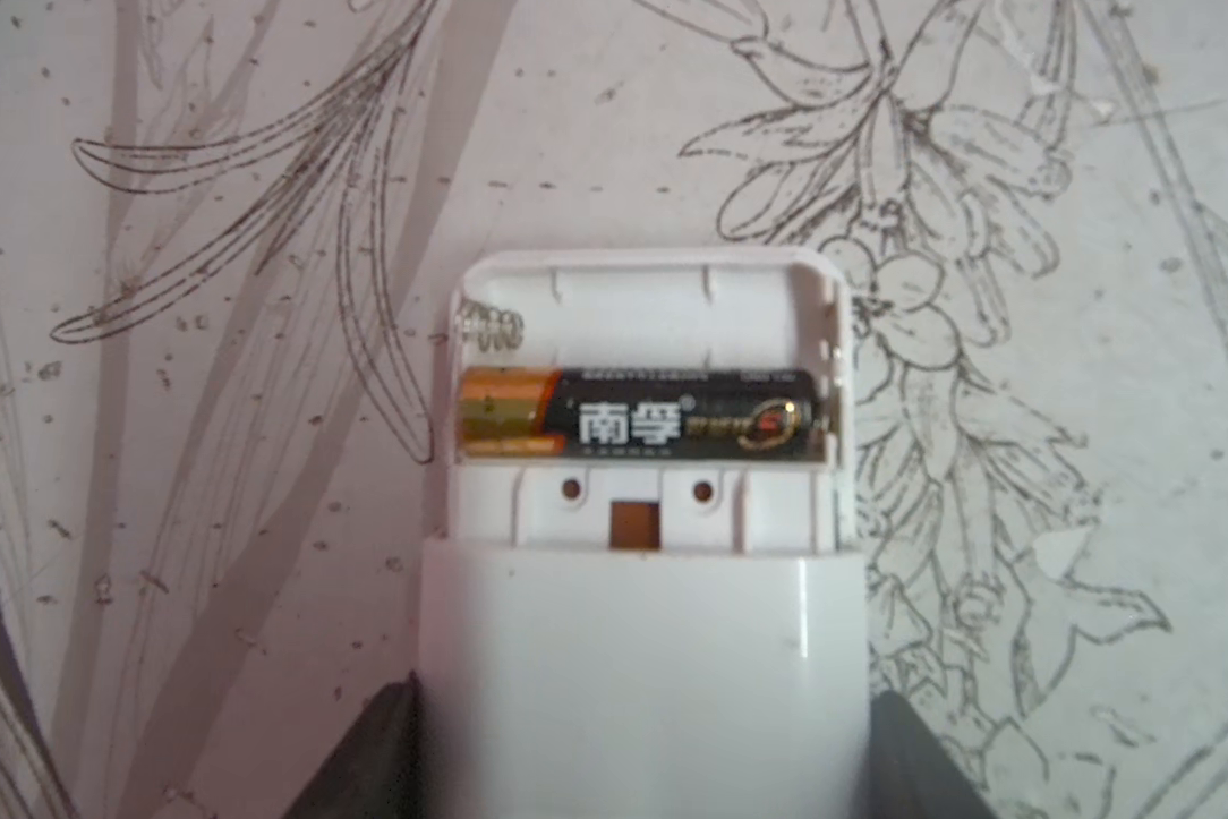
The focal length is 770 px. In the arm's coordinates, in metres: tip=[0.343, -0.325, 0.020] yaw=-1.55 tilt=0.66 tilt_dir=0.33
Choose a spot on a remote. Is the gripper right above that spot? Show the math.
Remote: at (642, 698)
Where the gripper would land: (631, 743)
Gap right in the picture ≈ 0.004 m
Gap up in the picture ≈ 0.009 m
Picture right, in the arm's axes = (cos(yaw), sin(yaw)) = (cos(-1.55), sin(-1.55)) = (0.021, -1.000)
Picture up, in the arm's axes = (-sin(yaw), cos(yaw)) = (1.000, 0.021)
Move = gap right × picture right + gap up × picture up = 0.004 × (0.021, -1.000) + 0.009 × (1.000, 0.021) = (0.009, -0.004) m
Goal = tip + move = (0.343, -0.325) + (0.009, -0.004) = (0.352, -0.329) m
Length of the move = √(0.009² + (-0.004)²) = 0.010 m
Lined up (within 0.02 m)? 0.010 < 0.02, so yes
